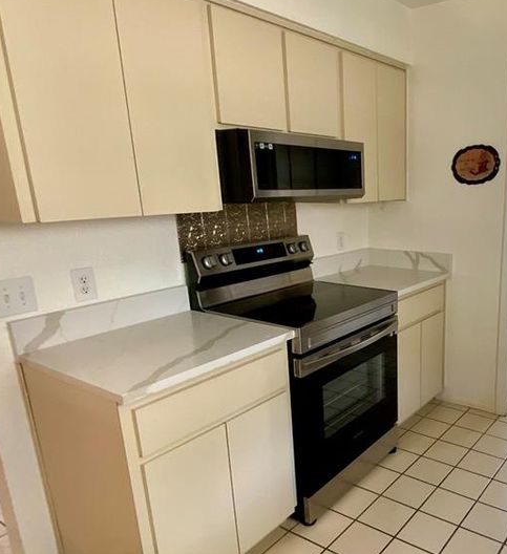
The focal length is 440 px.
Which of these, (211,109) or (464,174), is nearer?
(211,109)

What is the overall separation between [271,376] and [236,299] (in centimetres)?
54

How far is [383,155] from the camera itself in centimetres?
254

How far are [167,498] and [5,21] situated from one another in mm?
1455

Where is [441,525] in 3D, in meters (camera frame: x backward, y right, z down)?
(-1.90, 0.81, 1.06)

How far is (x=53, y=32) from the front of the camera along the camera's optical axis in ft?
4.18

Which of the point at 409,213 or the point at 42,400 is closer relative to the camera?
the point at 42,400

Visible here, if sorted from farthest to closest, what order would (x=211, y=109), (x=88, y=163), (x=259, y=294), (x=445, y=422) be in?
(x=445, y=422), (x=259, y=294), (x=211, y=109), (x=88, y=163)

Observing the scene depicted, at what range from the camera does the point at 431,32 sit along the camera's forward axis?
97.5 inches

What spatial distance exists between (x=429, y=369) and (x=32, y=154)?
7.85ft

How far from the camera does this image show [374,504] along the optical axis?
2.07 m

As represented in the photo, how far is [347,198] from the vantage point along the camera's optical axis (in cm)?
230

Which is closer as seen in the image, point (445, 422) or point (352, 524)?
point (352, 524)

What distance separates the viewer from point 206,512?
5.06 ft

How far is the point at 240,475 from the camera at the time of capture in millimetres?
1634

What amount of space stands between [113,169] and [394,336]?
1.58m

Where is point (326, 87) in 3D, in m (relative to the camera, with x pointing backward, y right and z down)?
(-2.13, 0.37, -0.96)

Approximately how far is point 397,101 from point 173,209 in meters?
1.73

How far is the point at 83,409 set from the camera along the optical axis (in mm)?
1430

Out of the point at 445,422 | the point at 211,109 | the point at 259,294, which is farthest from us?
the point at 445,422

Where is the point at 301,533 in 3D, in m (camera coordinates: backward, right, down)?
(-1.94, 0.21, 1.09)

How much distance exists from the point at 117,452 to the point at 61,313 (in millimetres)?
586

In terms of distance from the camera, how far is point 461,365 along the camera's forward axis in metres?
2.79
